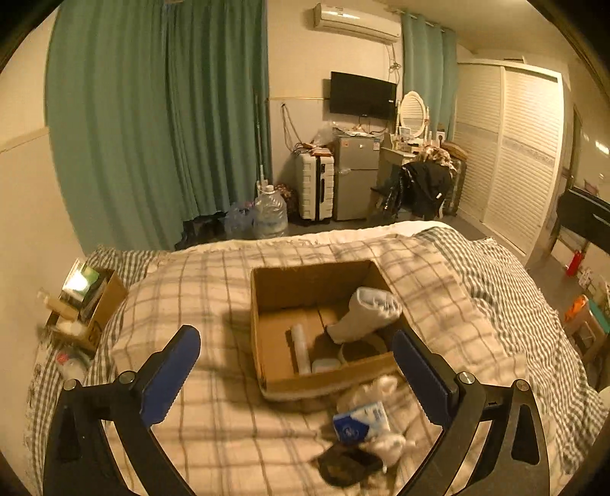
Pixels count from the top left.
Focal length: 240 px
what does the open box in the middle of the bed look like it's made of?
it looks like it's made of brown cardboard.

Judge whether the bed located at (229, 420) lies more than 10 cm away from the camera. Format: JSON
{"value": true}

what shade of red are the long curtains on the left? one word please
green

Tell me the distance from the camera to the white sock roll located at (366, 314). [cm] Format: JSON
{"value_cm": 30.9}

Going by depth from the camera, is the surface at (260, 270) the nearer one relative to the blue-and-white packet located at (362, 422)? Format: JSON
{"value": false}

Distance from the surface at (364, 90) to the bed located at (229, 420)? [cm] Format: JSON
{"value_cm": 251.4}

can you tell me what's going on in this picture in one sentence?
a two-fingered gripper is held over a bed with plaid bedding and an open box of odds and ends, in a bedroom with a suitcase, a small fridge, a tv and a white wardrobe in the background.

